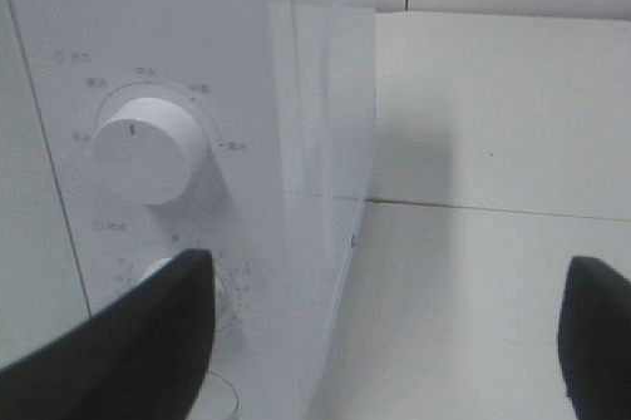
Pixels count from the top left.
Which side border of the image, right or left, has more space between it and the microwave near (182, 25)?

right

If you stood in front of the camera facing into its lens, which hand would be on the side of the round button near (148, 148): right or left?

right

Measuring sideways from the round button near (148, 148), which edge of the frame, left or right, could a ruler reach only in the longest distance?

right

